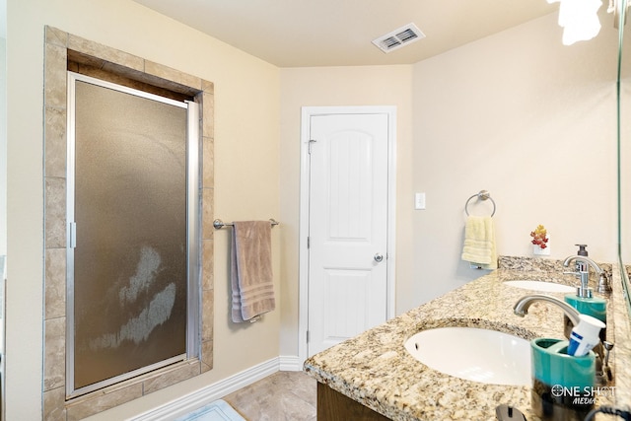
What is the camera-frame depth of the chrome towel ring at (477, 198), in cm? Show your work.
Edge pixels: (464, 205), (496, 205)
Physical size across the line of sight ≈ 20.2 cm
Size in the image = 496 − 464 = 32 px
Focal length ≈ 320 px
Depth = focal length × physical size / size in the image = 320 × 20.2 / 32 = 202.0 cm
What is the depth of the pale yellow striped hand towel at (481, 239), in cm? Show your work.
Edge pixels: (483, 216), (483, 268)
Physical size across the line of sight ≈ 31.1 cm
Size in the image = 268 − 216 = 52 px
Depth = focal length × physical size / size in the image = 320 × 31.1 / 52 = 191.4 cm
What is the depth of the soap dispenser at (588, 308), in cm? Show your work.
Edge pixels: (582, 271), (603, 342)
Physical size across the line of sight ≈ 17.6 cm
Size in the image = √((603 − 582)² + (342 − 271)²) = 74 px
Depth = focal length × physical size / size in the image = 320 × 17.6 / 74 = 76.1 cm
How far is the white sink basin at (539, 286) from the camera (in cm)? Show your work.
Edge pixels: (503, 283), (575, 288)
Physical size across the line of sight ≈ 34.0 cm
Size in the image = √((575 − 503)² + (288 − 283)²) = 72 px
Depth = focal length × physical size / size in the image = 320 × 34.0 / 72 = 151.1 cm
